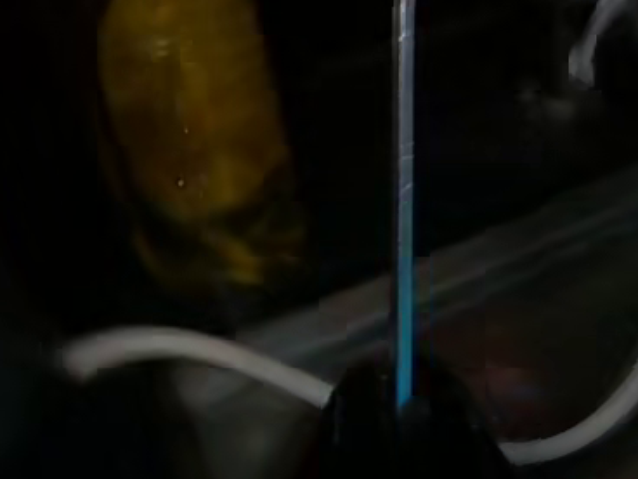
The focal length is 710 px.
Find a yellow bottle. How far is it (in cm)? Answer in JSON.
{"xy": [189, 129], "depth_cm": 30.2}
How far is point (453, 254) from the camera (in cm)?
33.9
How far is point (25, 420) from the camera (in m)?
0.27
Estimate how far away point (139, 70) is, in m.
0.29
